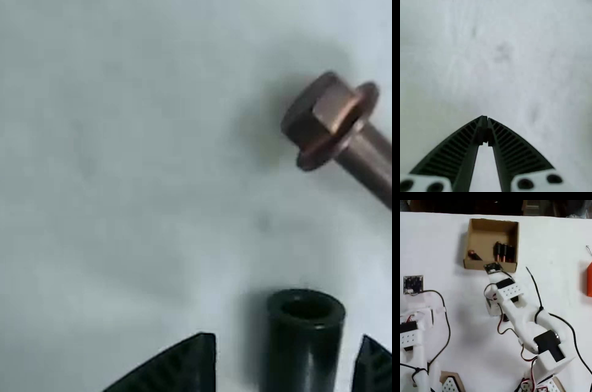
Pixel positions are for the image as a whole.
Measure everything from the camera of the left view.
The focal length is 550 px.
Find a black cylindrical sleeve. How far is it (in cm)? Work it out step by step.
Pixel: (298, 366)
Edges: (261, 366), (336, 373)
Span in the image = sqrt((336 - 261)^2 + (373 - 366)^2) = 75 px
True span: about 1.7 cm
Depth = focal length * true span / span in the image = 550 * 1.7 / 75 = 12.5 cm
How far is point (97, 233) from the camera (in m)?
0.12
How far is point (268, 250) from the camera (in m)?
0.12
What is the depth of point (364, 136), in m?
0.10
